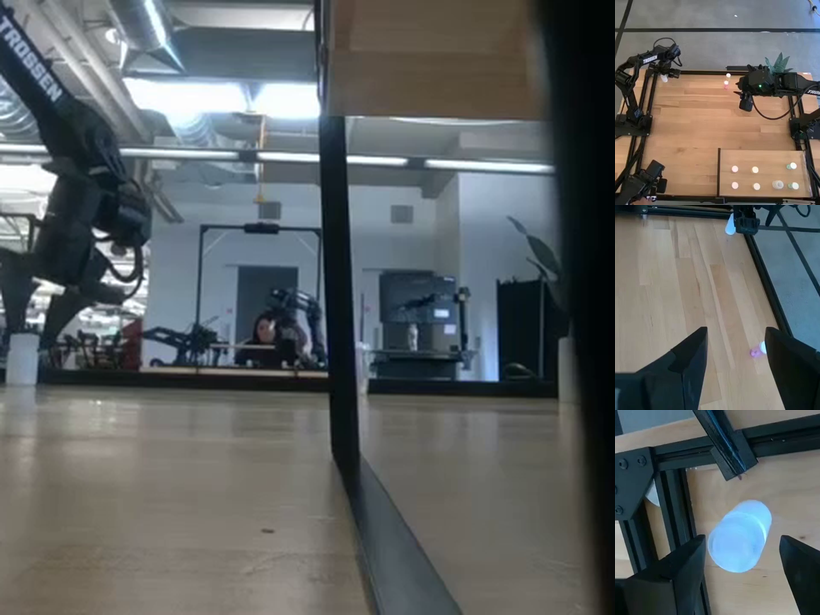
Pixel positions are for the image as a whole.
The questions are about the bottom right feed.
Distance of the whitish medicine bottle at (x=738, y=541) relative to the point at (x=703, y=552)? Report lengths in cm. A rough figure will do.
2 cm
Report the depth value at the whitish medicine bottle at (x=738, y=541). Report lengths in cm. A rough figure will do.
11 cm
Is the point at (x=806, y=582) or the point at (x=629, y=548) the nearer one?
the point at (x=806, y=582)
What is the direct line distance between the point at (x=818, y=577) and the point at (x=806, y=582)? Report lengths in cm. A rough figure will do.
1 cm
From the viewpoint of this shot, is the point at (x=703, y=552) under 20 cm away?
yep
Between the point at (x=699, y=526) and the point at (x=818, y=577), what's closest to the camera?
the point at (x=818, y=577)
From this vantage point, how far off is the point at (x=647, y=468)? Report lengths in cm. A rough figure will do.
16 cm
